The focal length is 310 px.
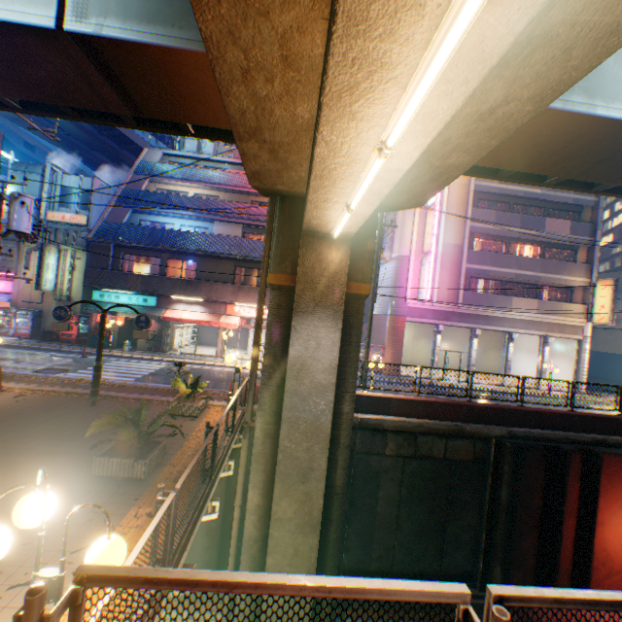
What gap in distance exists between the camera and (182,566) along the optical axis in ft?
15.6

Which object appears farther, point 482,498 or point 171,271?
point 171,271

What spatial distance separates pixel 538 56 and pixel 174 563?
804 centimetres

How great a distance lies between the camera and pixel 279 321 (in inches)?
380

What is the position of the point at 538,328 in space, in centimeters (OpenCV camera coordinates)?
(1754, 138, 2394)

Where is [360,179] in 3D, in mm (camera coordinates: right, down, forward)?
(840, -2254, 5324)

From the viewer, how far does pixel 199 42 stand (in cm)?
483

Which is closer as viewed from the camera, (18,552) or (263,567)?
(18,552)

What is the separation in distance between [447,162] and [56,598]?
7453 mm

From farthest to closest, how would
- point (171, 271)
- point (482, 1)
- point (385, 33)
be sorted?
point (171, 271) → point (385, 33) → point (482, 1)

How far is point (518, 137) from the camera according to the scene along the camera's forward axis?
609 centimetres

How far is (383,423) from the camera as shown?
12031mm

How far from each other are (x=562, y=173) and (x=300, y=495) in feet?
35.6

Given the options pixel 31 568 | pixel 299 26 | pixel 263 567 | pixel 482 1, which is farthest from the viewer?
pixel 263 567

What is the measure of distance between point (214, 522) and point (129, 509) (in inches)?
266

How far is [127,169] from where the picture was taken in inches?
1887

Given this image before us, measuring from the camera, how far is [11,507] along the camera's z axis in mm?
5246

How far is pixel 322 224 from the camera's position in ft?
27.3

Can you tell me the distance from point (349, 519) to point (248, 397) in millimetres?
6805

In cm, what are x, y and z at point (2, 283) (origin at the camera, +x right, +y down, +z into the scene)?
(-2344, -210, 2362)

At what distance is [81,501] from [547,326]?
2906 cm

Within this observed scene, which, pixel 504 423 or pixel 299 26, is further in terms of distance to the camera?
pixel 504 423

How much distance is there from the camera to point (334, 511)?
9.77 m
